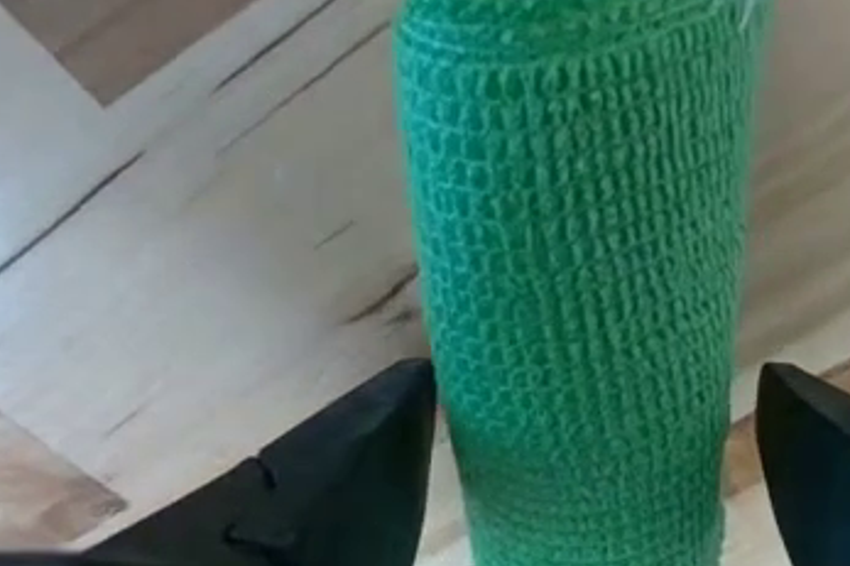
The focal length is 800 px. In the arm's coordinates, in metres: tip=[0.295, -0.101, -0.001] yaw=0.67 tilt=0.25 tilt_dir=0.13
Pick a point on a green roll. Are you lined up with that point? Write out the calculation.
Green roll: at (579, 405)
Where the gripper would land: (608, 402)
Error right in the image ≈ -0.009 m
Error up in the image ≈ 0.012 m
Image right, in the arm's axes = (cos(yaw), sin(yaw)) = (cos(0.67), sin(0.67)) = (0.784, 0.621)
Image up, in the arm's axes = (-sin(yaw), cos(yaw)) = (-0.621, 0.784)
Move = error right × image right + error up × image up = -0.009 × (0.784, 0.621) + 0.012 × (-0.621, 0.784) = (-0.015, 0.004) m
Target = tip + move = (0.295, -0.101) + (-0.015, 0.004) = (0.280, -0.097) m
Distance to move = √((-0.015)² + 0.004²) = 0.016 m
Lined up (within 0.02 m)? 0.016 < 0.02, so yes
